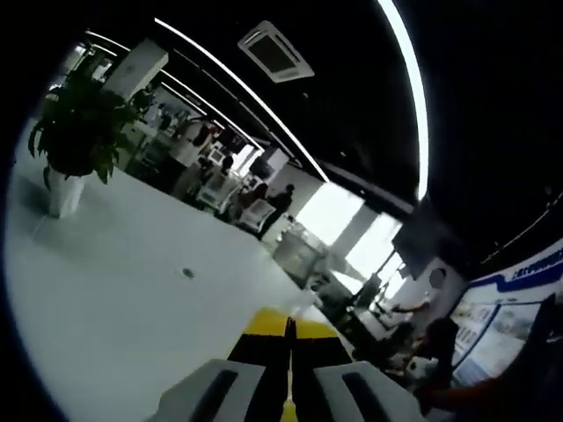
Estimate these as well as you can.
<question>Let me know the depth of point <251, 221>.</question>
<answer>10.3 ft</answer>
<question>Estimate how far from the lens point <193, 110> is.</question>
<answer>15.5 ft</answer>
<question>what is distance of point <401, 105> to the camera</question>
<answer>5.1 ft</answer>
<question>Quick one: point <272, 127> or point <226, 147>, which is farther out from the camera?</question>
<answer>point <272, 127></answer>
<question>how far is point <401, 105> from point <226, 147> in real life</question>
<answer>9.2 ft</answer>
